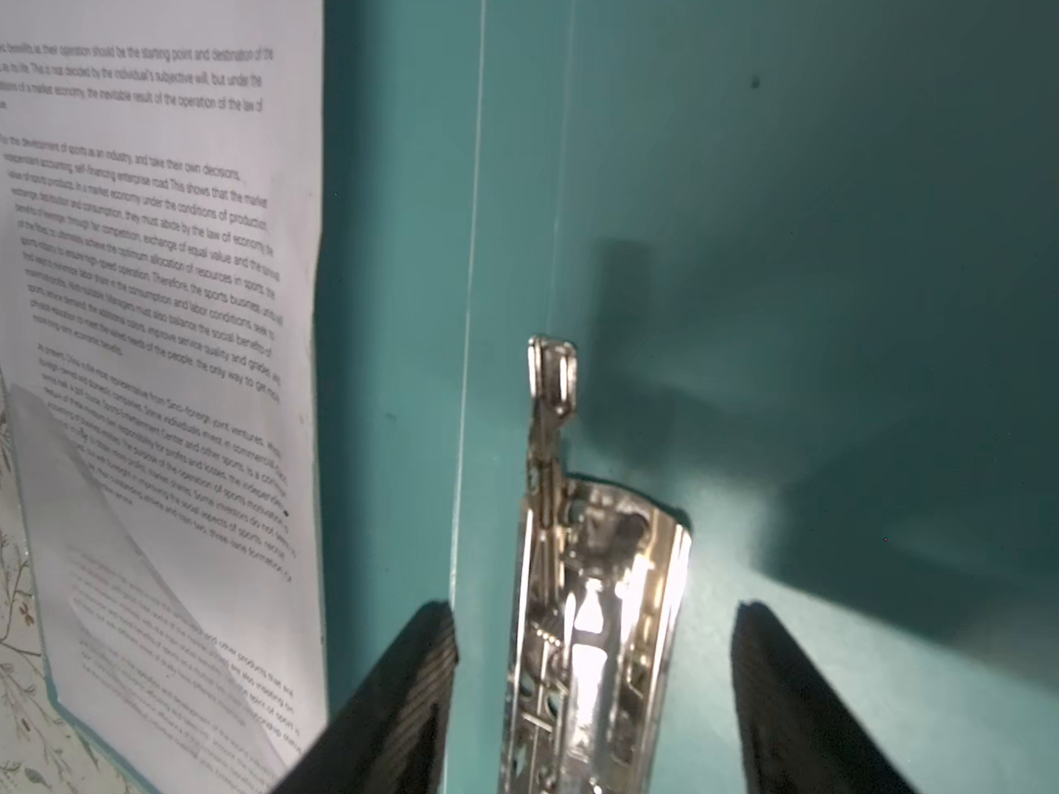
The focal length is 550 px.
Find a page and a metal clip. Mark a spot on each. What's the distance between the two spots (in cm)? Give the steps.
Page: at (117, 52), depth ~ 15.9 cm
Metal clip: at (604, 548), depth ~ 11.3 cm
Gap across the image ~ 18.3 cm
Depth gap = 15.9 - 11.3 = 4.6 cm
Distance = sqrt(gap across the image**2 + depth gap**2) = sqrt(18.3**2 + 4.6**2) = 18.9 cm
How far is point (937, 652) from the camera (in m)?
0.09
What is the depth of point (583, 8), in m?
0.10
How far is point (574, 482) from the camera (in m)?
0.12
